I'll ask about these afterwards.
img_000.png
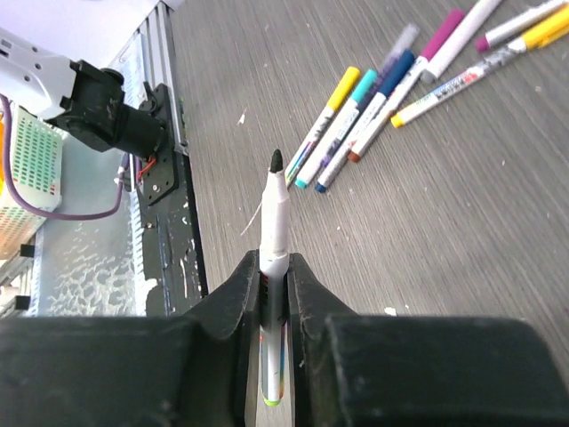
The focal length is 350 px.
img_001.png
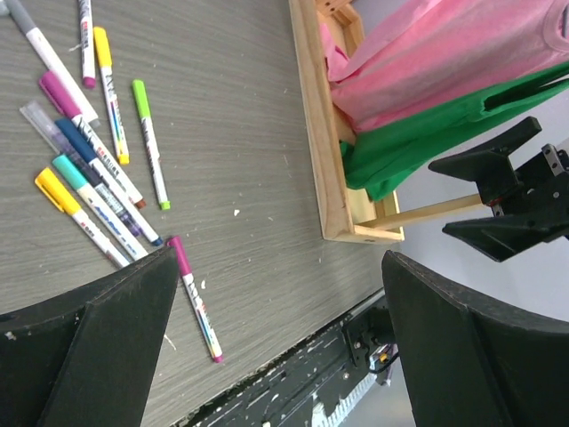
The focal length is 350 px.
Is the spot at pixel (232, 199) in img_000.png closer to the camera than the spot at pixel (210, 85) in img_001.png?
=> Yes
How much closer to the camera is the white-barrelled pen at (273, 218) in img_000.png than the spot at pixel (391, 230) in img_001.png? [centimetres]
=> 59.1 centimetres
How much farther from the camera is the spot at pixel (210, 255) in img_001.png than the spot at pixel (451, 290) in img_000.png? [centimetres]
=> 16.3 centimetres
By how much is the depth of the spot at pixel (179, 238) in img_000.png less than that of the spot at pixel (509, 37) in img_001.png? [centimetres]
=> 11.6 centimetres
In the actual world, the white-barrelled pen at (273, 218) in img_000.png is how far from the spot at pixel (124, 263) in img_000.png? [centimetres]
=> Around 46.5 centimetres
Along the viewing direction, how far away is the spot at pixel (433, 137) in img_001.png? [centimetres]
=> Around 52.8 centimetres
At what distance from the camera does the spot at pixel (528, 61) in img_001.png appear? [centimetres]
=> Around 58.2 centimetres
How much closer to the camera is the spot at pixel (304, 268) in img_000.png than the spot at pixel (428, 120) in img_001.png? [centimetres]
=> 39.2 centimetres
